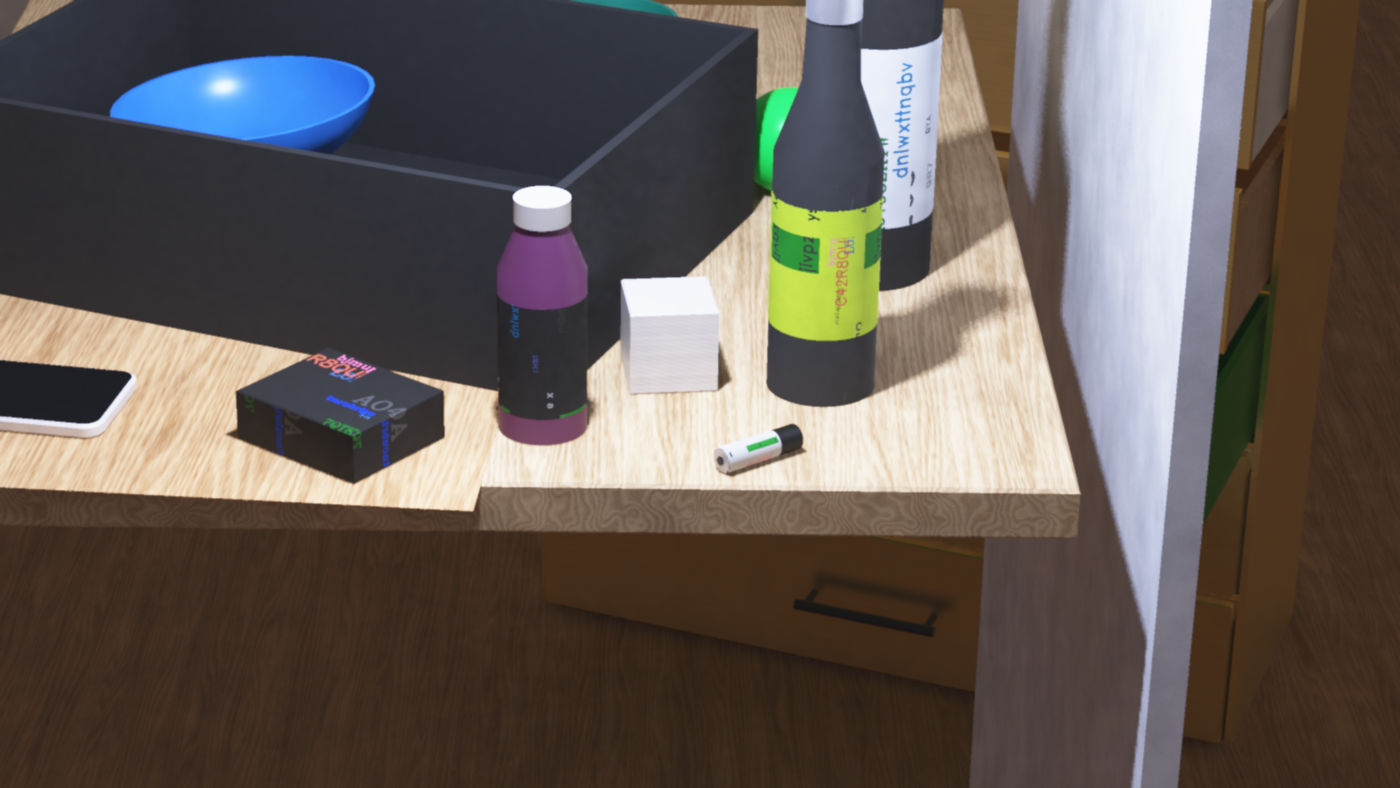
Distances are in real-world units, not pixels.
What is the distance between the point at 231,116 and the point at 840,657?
4.816ft

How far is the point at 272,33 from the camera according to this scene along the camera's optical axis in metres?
2.117

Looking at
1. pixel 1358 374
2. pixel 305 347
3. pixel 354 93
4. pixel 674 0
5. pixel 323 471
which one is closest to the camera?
pixel 323 471

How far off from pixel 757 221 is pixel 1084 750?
0.381 metres

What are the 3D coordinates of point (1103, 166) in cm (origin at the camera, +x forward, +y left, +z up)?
(195.2, -24.0, 13.5)

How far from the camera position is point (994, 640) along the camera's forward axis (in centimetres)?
252.6

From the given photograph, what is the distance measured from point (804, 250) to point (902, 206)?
0.578ft

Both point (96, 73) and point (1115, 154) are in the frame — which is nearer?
point (1115, 154)

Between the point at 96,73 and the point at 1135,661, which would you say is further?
the point at 96,73

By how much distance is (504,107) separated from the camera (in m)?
2.073

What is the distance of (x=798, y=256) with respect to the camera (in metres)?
1.759

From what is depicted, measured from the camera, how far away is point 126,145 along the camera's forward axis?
1.831 meters

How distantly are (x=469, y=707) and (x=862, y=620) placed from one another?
400mm

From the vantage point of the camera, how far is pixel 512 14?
2.044 metres

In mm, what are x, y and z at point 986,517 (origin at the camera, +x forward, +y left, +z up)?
(1714, -149, -64)

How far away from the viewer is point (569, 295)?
171.1cm

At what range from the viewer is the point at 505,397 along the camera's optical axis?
1.741 metres
